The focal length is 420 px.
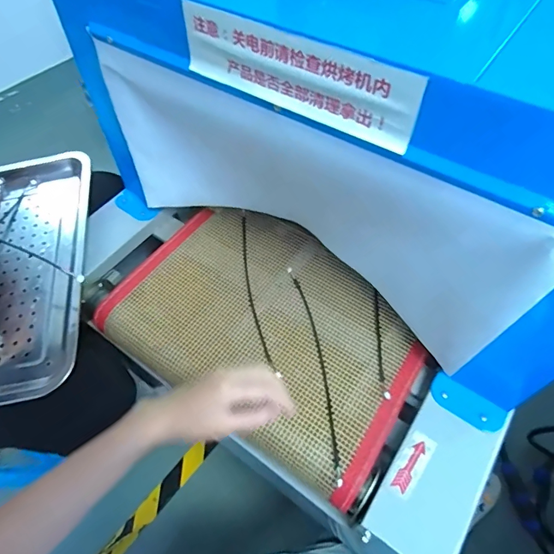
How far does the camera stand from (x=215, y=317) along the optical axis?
0.559m

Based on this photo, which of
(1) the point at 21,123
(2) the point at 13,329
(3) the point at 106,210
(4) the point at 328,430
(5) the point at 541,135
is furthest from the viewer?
(1) the point at 21,123

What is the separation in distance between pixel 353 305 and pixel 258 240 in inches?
6.68

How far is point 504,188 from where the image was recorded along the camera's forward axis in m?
0.292

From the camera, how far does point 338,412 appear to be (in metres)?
0.484

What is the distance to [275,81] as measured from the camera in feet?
1.133

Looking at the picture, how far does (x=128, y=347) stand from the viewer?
0.547 metres

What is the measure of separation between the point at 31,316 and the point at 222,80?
15.52 inches

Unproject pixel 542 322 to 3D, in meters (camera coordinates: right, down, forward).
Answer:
(0.215, 0.037, 0.351)

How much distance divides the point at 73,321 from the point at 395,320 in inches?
16.41

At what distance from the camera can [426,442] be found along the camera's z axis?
0.456 m

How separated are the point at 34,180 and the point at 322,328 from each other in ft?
1.667

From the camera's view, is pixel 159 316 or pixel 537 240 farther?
pixel 159 316

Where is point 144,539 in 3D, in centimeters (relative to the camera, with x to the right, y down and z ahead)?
(-27.9, 55.3, 90.0)

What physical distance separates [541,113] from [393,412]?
13.20 inches

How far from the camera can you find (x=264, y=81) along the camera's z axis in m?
0.352

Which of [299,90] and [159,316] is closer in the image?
[299,90]

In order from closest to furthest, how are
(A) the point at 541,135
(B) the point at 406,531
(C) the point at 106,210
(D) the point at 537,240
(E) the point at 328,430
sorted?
1. (A) the point at 541,135
2. (D) the point at 537,240
3. (B) the point at 406,531
4. (E) the point at 328,430
5. (C) the point at 106,210

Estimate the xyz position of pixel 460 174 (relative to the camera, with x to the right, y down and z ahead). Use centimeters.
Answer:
(13.1, -7.3, 30.5)

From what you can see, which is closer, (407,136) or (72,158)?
(407,136)

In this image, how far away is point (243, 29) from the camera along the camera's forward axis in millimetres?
329

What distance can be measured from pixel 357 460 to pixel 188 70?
0.426 m

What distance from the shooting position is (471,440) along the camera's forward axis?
1.506 feet
